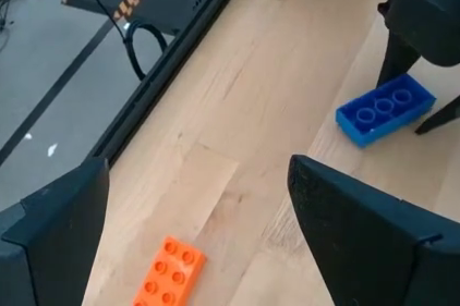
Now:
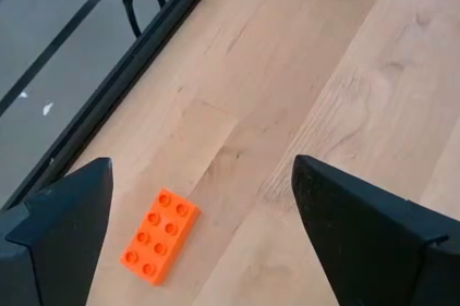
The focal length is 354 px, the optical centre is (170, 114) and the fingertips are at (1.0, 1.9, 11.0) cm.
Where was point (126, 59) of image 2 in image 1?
[129, 108]
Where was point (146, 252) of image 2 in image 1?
[154, 301]
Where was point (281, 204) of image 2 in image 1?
[286, 247]
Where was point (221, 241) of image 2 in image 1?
[229, 287]
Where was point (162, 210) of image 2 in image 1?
[169, 258]
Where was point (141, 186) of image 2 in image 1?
[146, 234]
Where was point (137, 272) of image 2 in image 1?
out of view
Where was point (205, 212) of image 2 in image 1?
[211, 259]
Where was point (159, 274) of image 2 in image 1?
out of view
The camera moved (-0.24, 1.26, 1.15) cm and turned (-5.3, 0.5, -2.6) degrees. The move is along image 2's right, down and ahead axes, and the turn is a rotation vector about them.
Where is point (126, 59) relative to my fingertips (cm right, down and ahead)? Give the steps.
Match in image 1: (129, 108)
Lens distortion: small
Corrected for the turn = (129, 108) rotated by (5.3, -0.5, 2.6) degrees = (127, 73)
Shift in y = 73 - 59 = 14 px
Pixels from centre = 73 - 114 = -41 px
Depth = (focal length * move down - pixels from centre * move ahead) / shift = (354 * 1.26 - (-41) * 1.15) / 14 = (446.04 - (-47.15)) / 14 = 493.19 / 14 = 35.2 cm
Right of the camera = (x - centre x) * depth / focal length = (126 - 170) * 35.2 / 354 = -4.4 cm
Down from the camera = (y - centre y) * depth / focal length = (59 - 114) * 35.2 / 354 = -5.5 cm
From the fingertips = (right, down, depth) - fingertips = (-4.4, -5.5, 35.2) - (1.0, 1.9, 11.0) = (-5.4, -7.4, 24.2) cm
Is that point where the fingertips would close? no
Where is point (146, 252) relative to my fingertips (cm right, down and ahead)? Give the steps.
Match in image 1: (154, 301)
Lens distortion: small
Corrected for the turn = (154, 301) rotated by (5.3, -0.5, 2.6) degrees = (144, 260)
Shift in y = 260 - 252 = 8 px, too small to triangulate
Depth ≈ 25.9 cm
Right of the camera = (x - centre x) * depth / focal length = (146 - 170) * 25.9 / 354 = -1.8 cm
Down from the camera = (y - centre y) * depth / focal length = (252 - 114) * 25.9 / 354 = 10.1 cm
From the fingertips = (right, down, depth) - fingertips = (-1.8, 10.1, 25.9) - (1.0, 1.9, 11.0) = (-2.8, 8.2, 14.9) cm
Is that point where the fingertips would close? no
